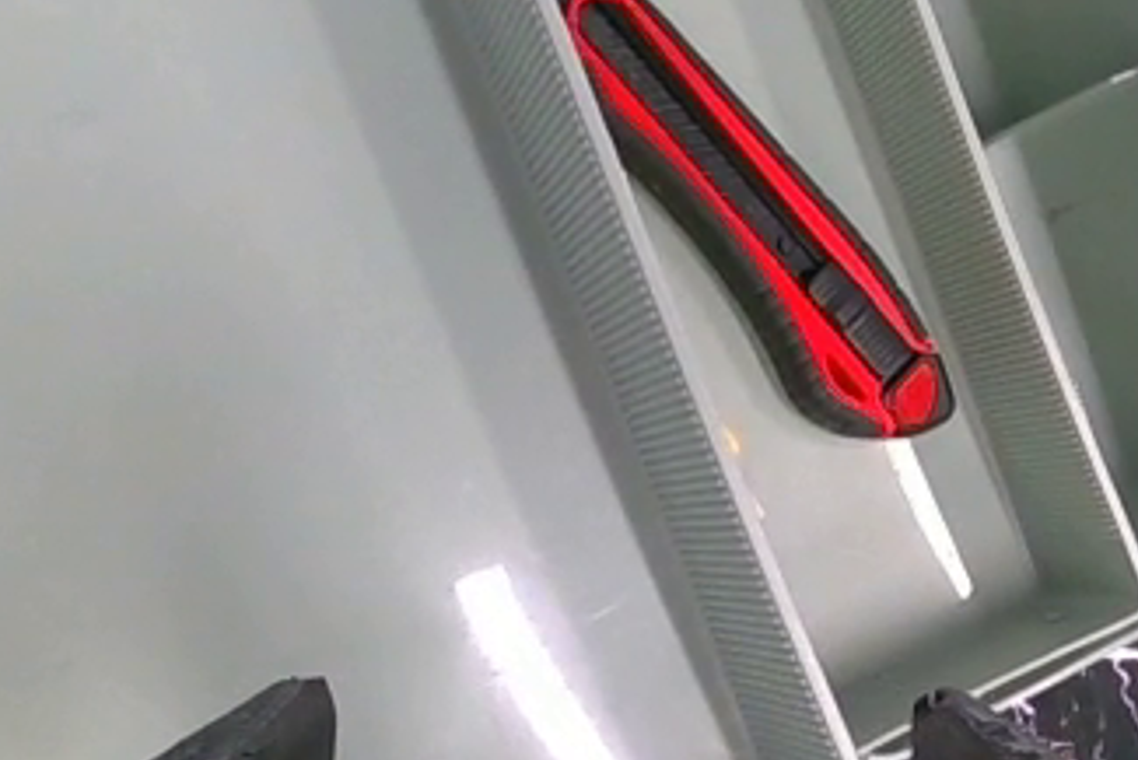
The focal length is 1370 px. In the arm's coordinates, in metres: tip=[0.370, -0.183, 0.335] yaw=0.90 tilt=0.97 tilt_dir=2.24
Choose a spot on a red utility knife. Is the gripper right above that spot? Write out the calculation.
Red utility knife: at (740, 190)
Spot straight below the gripper: (418, 670)
Error right in the image ~ 0.087 m
Error up in the image ~ 0.119 m
Image right, in the arm's axes = (cos(yaw), sin(yaw)) = (cos(0.90), sin(0.90)) = (0.622, 0.783)
Image up, in the arm's axes = (-sin(yaw), cos(yaw)) = (-0.783, 0.622)
Move = error right * image right + error up * image up = 0.087 * (0.622, 0.783) + 0.119 * (-0.783, 0.622) = (-0.039, 0.142) m
Target = tip + move = (0.370, -0.183) + (-0.039, 0.142) = (0.331, -0.041) m
Distance to move = sqrt((-0.039)**2 + 0.142**2) = 0.147 m
Lined up (within 0.02 m)? 0.147 >= 0.02, so no
